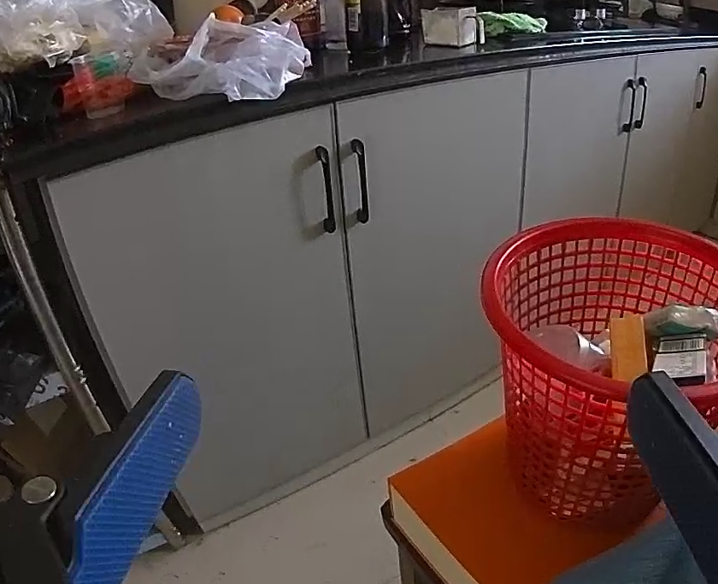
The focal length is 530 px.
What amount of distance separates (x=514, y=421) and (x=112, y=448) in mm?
304

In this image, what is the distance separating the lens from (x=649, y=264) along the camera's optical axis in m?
0.380

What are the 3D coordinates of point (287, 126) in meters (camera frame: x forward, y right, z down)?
(0.649, -0.095, -0.210)

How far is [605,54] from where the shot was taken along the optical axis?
0.907 m

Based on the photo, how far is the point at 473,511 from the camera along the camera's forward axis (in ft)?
1.244

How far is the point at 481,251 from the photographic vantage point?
3.191ft

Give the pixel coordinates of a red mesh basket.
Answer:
(632, 358)

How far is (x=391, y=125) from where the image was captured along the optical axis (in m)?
0.732

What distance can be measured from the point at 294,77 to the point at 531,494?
53.4 cm

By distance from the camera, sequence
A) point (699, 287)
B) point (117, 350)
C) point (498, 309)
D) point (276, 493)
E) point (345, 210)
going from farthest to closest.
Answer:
point (276, 493), point (345, 210), point (117, 350), point (699, 287), point (498, 309)

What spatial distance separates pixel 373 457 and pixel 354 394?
20.3 centimetres

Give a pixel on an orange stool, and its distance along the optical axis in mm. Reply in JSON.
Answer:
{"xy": [470, 504], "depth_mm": 386}

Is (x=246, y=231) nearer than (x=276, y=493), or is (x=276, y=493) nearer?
(x=246, y=231)

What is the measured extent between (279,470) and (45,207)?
63.8 cm

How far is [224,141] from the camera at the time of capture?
24.16 inches

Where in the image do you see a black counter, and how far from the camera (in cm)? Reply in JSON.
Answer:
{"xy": [436, 67], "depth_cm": 71.7}

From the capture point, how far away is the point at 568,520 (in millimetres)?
350

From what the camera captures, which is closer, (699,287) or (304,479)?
(699,287)

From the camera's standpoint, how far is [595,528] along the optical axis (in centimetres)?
34.1

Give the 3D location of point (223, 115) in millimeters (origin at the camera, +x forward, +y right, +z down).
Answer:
(589, -166, -206)
